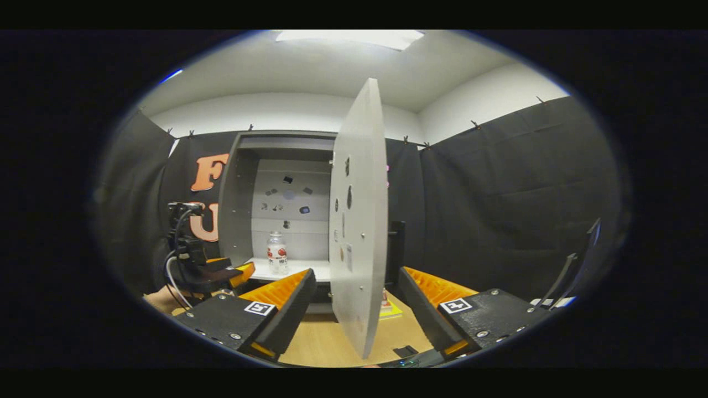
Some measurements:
The distance between the lens and the point at (x=470, y=317) is 1.8 inches.
Seen from the camera, the point at (x=485, y=302) lies at a depth of 2.0 inches.
From the lens, the point at (x=264, y=318) is about 2.0 inches away.
Comparing the point at (x=271, y=327) and the point at (x=285, y=293), the more distant object is the point at (x=285, y=293).
The camera is separated from the point at (x=426, y=316) by 2.6 inches.
Seen from the camera, the point at (x=423, y=319) lies at a depth of 2.7 inches.
